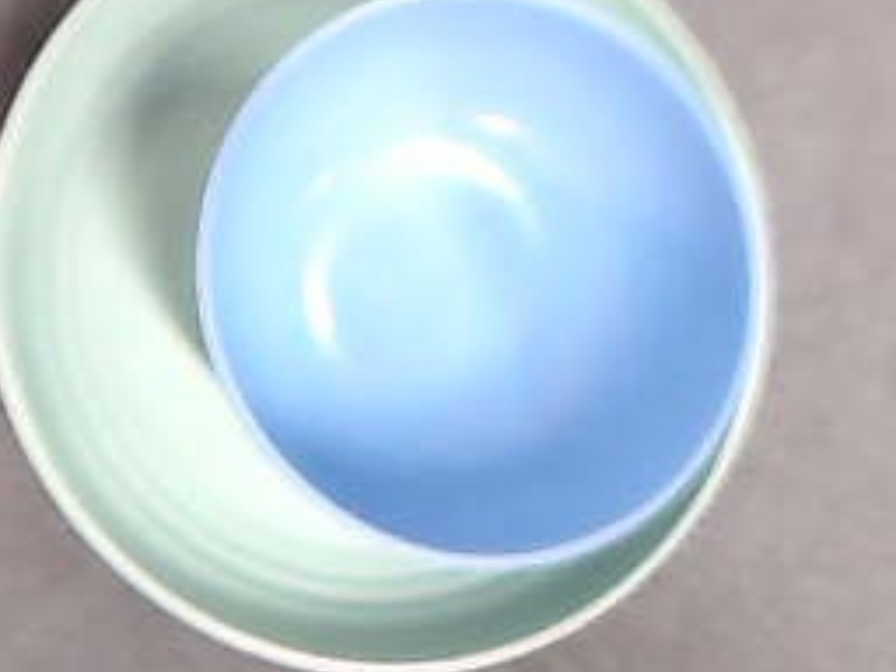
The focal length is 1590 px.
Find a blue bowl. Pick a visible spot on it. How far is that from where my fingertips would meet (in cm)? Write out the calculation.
Where the fingertips would meet: at (431, 670), depth ≈ 12.3 cm
Blue bowl: at (481, 250), depth ≈ 41.8 cm
Ahead = object depth - fingertip depth = 41.8 - 12.3 = 29.5 cm
Right of the fingertips ≈ 1.6 cm
Down from the fingertips ≈ -4.0 cm
Straight-line distance = sqrt(ahead^2 + right^2 + down^2) = sqrt(29.5^2 + 1.6^2 + (-4.0)^2) = 29.8 cm
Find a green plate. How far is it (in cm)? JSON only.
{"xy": [131, 428], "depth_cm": 39.1}
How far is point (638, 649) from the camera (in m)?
0.42
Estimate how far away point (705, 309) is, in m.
0.39
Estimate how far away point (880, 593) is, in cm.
44.1
